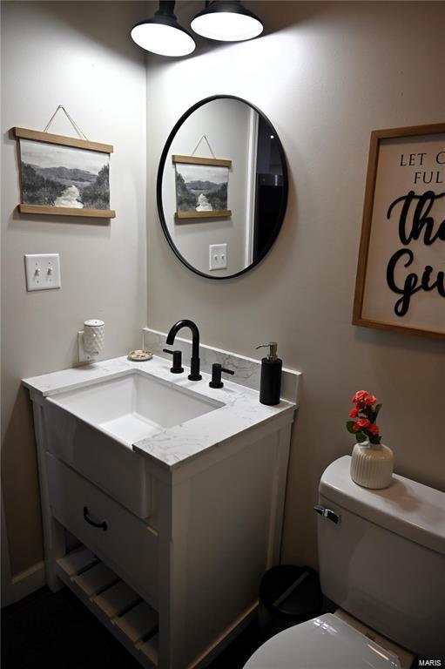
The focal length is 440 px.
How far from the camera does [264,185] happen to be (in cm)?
145

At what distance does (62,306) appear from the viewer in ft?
5.38

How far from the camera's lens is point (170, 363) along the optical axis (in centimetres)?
183

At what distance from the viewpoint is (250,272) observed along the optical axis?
1549 millimetres

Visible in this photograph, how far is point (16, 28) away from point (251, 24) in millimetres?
722

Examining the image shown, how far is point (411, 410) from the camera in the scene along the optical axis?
1.25 metres

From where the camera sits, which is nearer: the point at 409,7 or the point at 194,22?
the point at 409,7

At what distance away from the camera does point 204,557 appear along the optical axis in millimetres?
1331

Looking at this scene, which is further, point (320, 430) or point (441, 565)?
point (320, 430)

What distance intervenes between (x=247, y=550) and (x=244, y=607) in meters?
0.24

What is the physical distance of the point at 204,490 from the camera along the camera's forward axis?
1.26 metres

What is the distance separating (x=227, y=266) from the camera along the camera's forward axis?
160 cm

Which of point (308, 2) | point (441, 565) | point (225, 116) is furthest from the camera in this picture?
point (225, 116)

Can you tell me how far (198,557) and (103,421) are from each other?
626 millimetres

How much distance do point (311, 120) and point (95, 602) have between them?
175 centimetres

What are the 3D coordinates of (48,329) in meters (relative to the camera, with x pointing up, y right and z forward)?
(0.02, -0.64, 1.62)

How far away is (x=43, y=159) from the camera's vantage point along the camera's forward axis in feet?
4.85

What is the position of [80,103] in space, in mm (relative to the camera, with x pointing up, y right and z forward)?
(816, -501, 1557)

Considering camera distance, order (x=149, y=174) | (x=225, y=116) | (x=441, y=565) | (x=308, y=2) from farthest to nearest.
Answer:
(x=149, y=174) > (x=225, y=116) > (x=308, y=2) > (x=441, y=565)

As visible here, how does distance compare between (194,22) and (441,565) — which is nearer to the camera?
(441,565)

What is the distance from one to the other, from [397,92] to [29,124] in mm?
1123

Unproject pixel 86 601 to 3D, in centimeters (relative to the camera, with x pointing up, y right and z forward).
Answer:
(-97, -49, 160)

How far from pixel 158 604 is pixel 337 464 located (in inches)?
26.4
